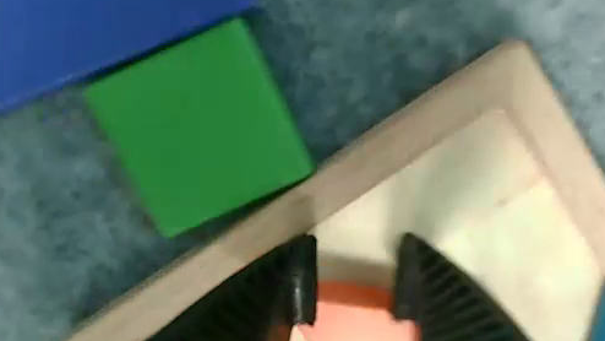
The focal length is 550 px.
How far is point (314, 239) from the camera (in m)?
0.119
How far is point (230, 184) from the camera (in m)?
0.116
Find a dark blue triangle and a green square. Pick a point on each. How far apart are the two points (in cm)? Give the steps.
Dark blue triangle: pixel (87, 0), depth: about 10.8 cm
Green square: pixel (196, 120), depth: about 11.3 cm
Difference in the image plane: about 3.0 cm
Depth difference = 11.3 - 10.8 = 0.5 cm
Total distance = sqrt(difference in the image plane^2 + depth difference^2) = sqrt(3.0^2 + 0.5^2) = 3.0 cm
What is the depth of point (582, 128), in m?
0.125
